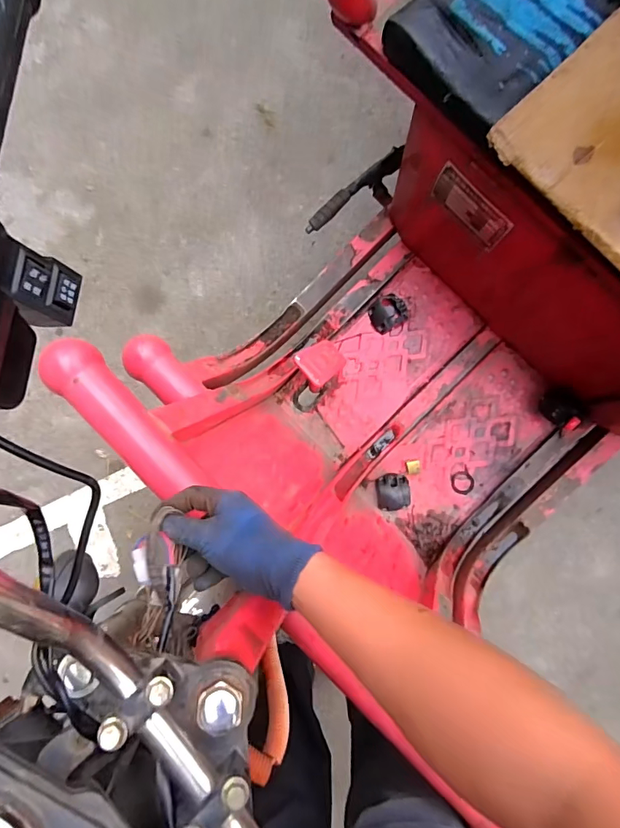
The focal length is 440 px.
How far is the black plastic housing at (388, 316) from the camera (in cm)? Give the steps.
Opposite edges: (370, 323), (405, 302)
Actual span ≈ 7.3 cm
Span in pixels = sqrt((405 - 370)^2 + (323 - 302)^2) = 41 px
Distance from the camera = focal length * actual span / span in pixels = 440 * 7.3 / 41 = 78.3 cm
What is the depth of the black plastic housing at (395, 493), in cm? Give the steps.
Opposite edges: (392, 473), (392, 512)
Actual span ≈ 6.9 cm
Span in pixels = 512 - 473 = 39 px
Distance from the camera = focal length * actual span / span in pixels = 440 * 6.9 / 39 = 77.8 cm
